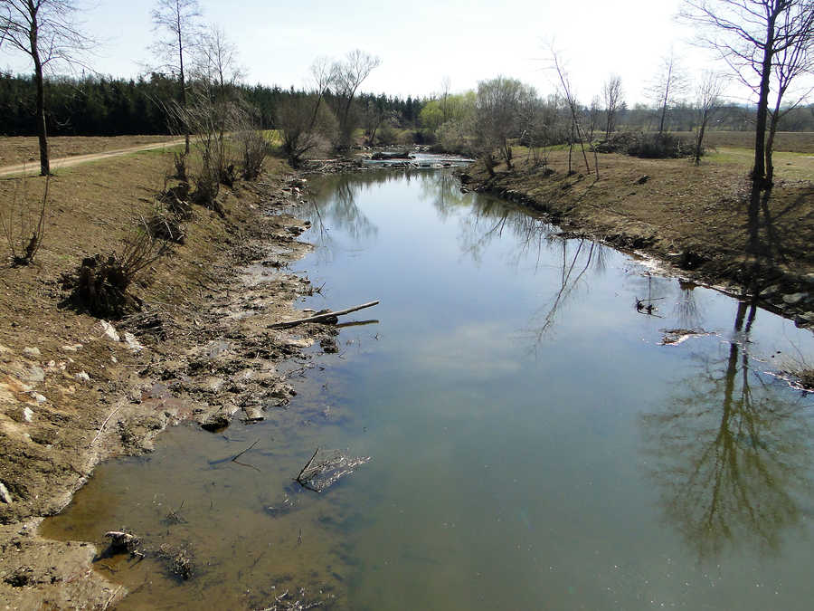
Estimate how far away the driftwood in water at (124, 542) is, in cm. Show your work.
Edge pixels: (107, 542), (140, 541)
Actual size ≈ 31.4 cm
Apparent size = √((140 − 107)² + (542 − 541)²) = 33 px
Focal length ≈ 500 px
Distance from the camera = focal length × actual size ÷ apparent size = 500 × 31.4 ÷ 33 = 475.8 cm
